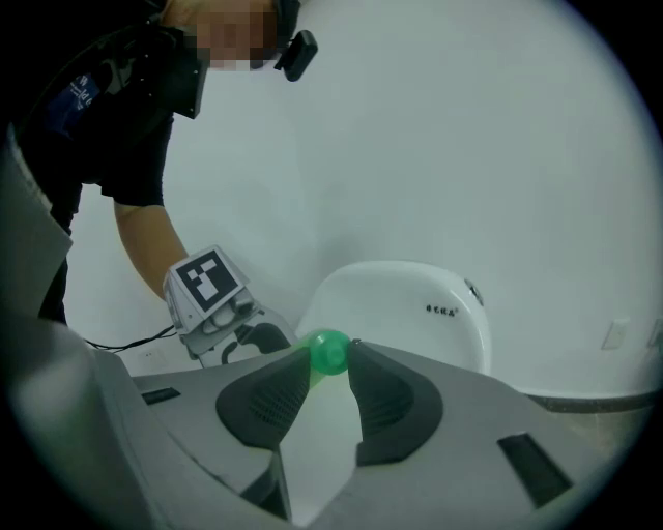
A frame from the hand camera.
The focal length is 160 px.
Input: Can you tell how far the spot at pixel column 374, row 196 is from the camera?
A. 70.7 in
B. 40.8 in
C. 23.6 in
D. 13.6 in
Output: C
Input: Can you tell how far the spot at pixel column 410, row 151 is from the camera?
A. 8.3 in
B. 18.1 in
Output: B
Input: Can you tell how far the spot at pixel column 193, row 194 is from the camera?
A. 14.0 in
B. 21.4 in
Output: B
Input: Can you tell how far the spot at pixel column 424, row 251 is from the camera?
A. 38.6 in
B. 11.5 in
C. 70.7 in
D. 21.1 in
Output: D
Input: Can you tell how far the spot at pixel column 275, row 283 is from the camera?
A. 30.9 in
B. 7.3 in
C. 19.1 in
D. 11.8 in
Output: A
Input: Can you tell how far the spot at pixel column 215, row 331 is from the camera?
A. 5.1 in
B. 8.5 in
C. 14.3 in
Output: B
